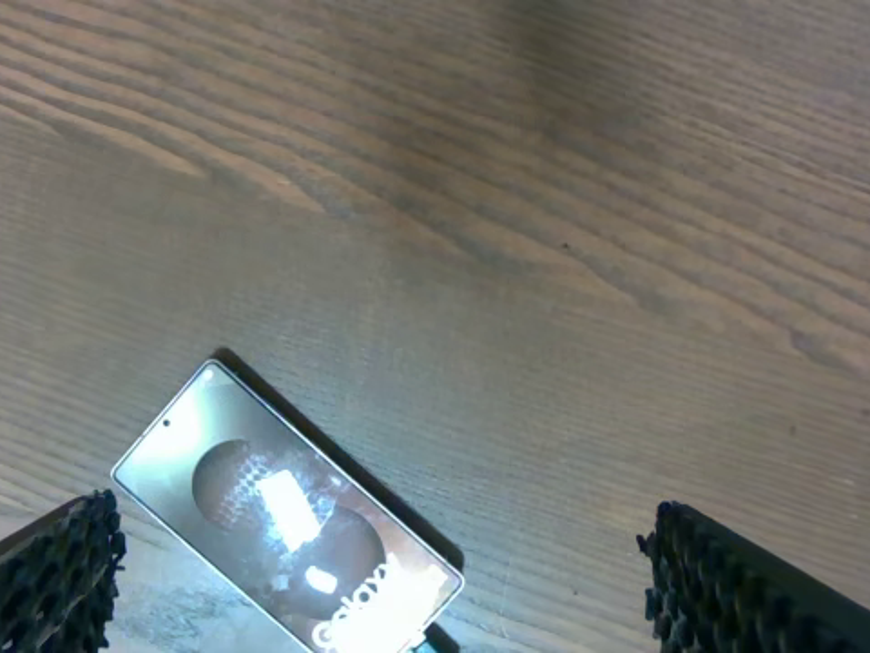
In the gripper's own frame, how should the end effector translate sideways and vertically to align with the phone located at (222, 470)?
Move the gripper 8.3 cm left and 11.0 cm down.
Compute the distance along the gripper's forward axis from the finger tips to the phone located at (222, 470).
Approximately 14.8 cm.
